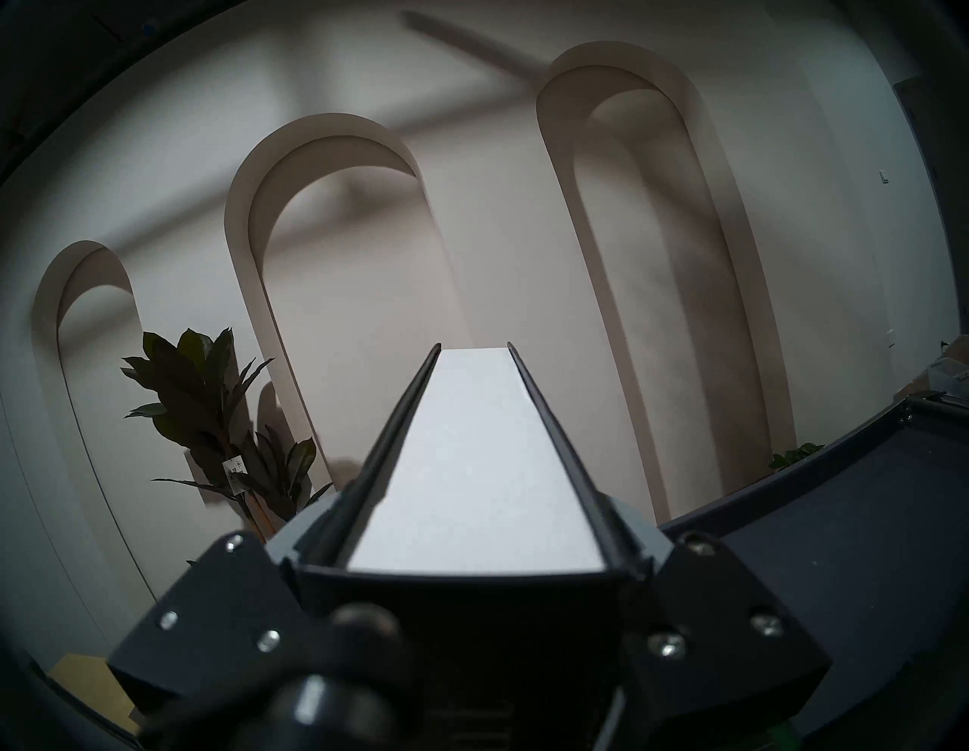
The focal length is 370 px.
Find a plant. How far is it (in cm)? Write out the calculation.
Pixel: (274, 475)
Endpoints: (257, 495), (307, 439)
Apparent size = √((307 - 257)² + (495 - 439)²) = 75 px
Real size ≈ 27.2 cm
Depth = focal length · real size / apparent size = 370 · 27.2 / 75 = 134.2 cm
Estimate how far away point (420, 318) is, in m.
1.562
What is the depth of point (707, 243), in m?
1.607
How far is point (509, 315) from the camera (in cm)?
139.9
